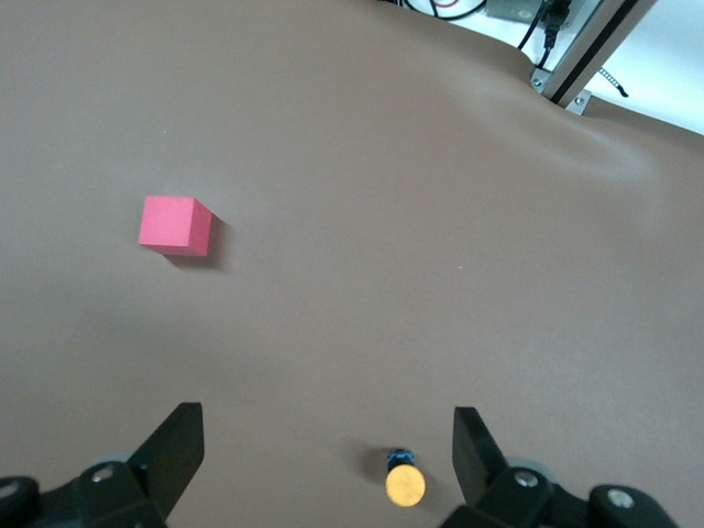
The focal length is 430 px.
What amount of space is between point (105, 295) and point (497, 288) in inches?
19.37

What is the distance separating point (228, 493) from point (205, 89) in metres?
0.52

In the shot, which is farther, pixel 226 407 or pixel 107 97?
pixel 107 97

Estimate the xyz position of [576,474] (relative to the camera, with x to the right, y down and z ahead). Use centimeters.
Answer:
(25.3, 23.6, 48.3)

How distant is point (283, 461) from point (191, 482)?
110 mm

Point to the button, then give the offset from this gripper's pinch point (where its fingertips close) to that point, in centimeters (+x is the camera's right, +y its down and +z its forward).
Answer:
(404, 484), offset (5.8, 15.0, 25.3)

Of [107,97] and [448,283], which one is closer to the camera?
[448,283]

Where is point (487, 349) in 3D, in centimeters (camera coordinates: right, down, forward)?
(15.9, 9.6, 51.0)

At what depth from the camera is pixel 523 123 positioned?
553mm

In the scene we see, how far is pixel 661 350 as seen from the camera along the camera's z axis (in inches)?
19.83

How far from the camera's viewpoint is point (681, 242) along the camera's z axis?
524 mm

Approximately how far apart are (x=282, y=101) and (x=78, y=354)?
0.42 m

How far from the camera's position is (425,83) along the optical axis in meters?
0.57

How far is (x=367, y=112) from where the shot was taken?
566 mm

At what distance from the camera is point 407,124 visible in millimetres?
561

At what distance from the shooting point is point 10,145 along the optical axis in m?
0.58

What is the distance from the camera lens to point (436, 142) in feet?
1.82
